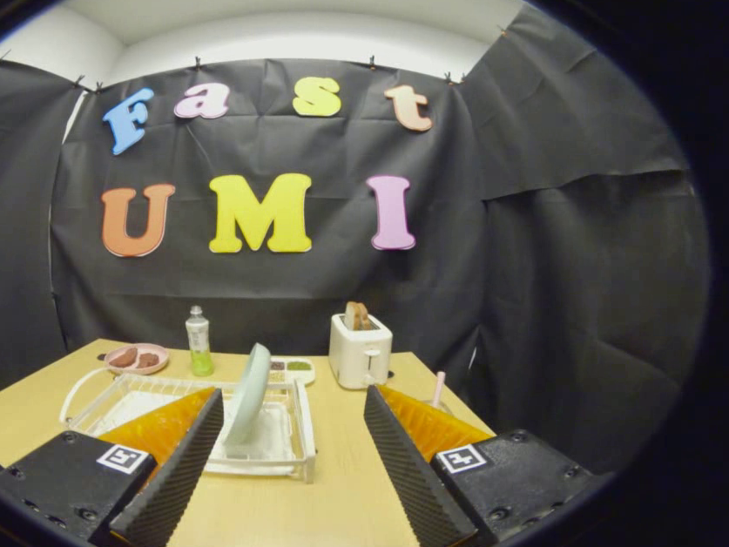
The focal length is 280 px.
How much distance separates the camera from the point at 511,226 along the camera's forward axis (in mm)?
916

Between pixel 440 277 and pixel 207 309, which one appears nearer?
pixel 207 309

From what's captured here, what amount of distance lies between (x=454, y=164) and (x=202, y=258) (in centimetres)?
105.8

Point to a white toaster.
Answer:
(360, 349)

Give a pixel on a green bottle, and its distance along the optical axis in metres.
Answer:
[199,342], 0.609 metres

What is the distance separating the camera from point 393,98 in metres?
0.954

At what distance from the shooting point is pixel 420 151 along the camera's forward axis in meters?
1.000

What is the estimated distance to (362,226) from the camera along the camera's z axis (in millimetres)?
968

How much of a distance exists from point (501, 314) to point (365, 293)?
54.0 cm

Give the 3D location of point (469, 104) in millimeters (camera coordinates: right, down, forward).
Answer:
(539, -853, 972)

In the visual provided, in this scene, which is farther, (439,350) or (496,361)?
(439,350)

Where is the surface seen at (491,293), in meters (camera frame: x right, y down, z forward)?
(0.521, 0.088, 1.048)

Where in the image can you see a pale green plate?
(246,392)

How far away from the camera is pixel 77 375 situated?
38.6cm

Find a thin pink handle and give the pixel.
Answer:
(438, 389)

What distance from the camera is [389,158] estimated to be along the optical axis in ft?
3.234

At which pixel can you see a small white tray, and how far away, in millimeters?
(292, 367), 721 millimeters

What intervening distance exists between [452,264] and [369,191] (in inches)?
17.68

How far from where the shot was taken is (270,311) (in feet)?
2.944

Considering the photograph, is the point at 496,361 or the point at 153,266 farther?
the point at 496,361

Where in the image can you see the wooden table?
[292,508]

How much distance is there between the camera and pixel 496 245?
1.021m

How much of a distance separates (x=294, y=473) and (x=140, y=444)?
37.8 cm
